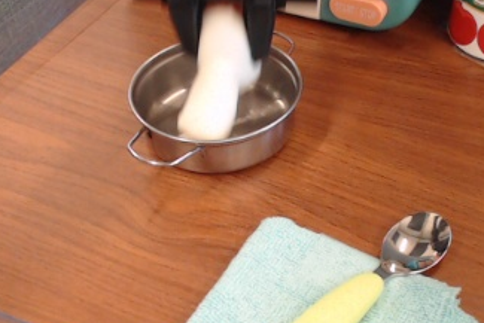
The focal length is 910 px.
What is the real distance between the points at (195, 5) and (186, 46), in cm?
2.5
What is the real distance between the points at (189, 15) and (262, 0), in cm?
4.3
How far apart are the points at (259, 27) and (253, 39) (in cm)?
1.0
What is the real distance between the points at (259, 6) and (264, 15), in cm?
0.6
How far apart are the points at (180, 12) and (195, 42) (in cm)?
2.4
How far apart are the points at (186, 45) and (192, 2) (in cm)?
2.8
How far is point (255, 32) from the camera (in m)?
0.496
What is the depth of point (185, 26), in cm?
49.8
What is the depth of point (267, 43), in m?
0.503
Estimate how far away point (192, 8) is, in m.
0.493
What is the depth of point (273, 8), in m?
0.481
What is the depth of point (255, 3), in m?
0.480
